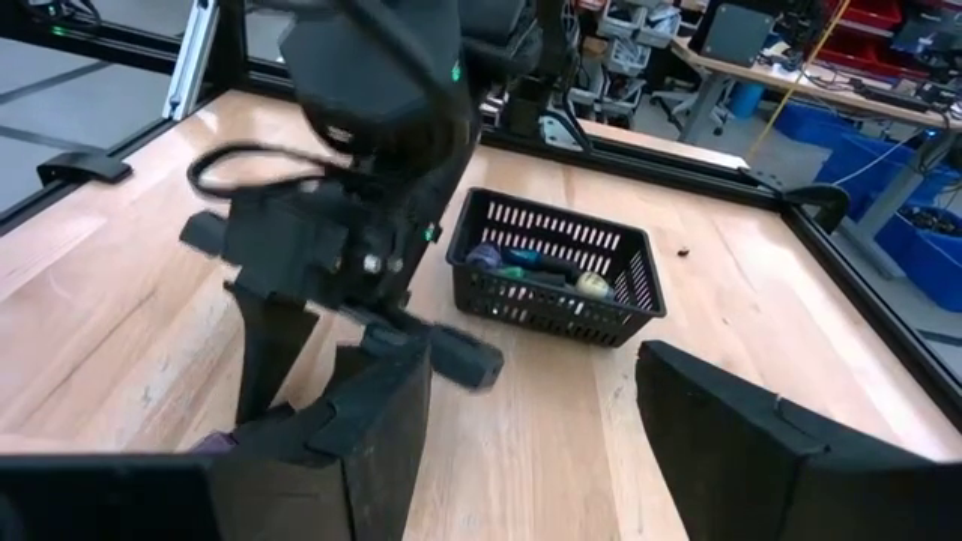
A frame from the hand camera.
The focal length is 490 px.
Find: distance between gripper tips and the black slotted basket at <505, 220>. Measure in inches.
12.1
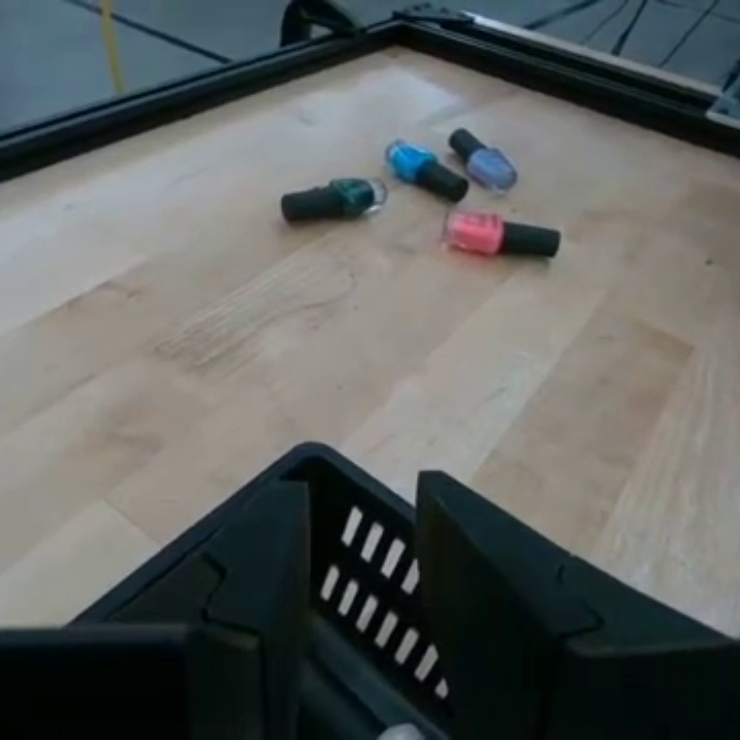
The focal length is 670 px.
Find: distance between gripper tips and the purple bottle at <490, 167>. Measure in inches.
14.3
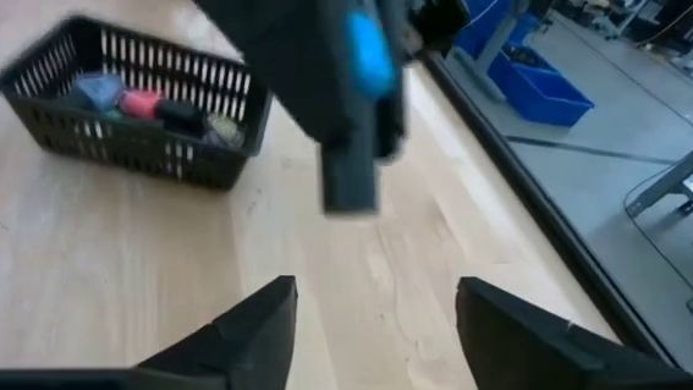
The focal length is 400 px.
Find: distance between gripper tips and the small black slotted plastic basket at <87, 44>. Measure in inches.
12.3
